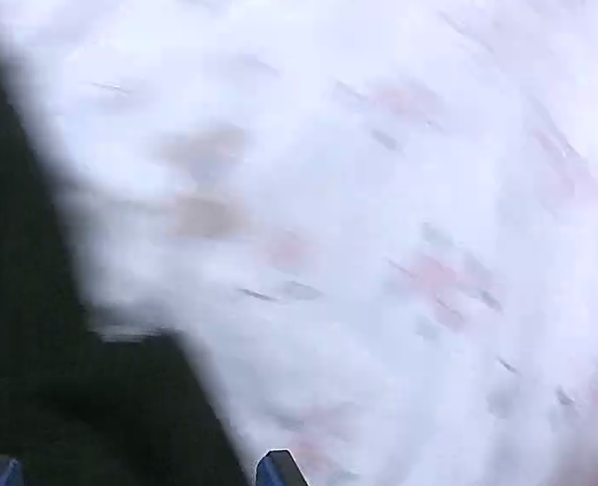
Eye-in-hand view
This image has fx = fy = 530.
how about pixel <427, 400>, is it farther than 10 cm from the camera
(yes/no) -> Yes
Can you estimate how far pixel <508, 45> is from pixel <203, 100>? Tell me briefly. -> That's roughly 18.2 cm.
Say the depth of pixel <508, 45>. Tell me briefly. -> Maybe 28.2 cm.
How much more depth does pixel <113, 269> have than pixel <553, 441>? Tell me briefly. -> Pixel <113, 269> is 3.8 cm farther back.
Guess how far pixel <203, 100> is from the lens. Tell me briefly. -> Maybe 28.1 cm.
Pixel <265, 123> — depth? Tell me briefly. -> Maybe 27.3 cm.
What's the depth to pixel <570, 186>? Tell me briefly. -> It's 25.1 cm away.
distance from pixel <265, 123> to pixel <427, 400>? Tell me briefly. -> Looks like 15.6 cm.
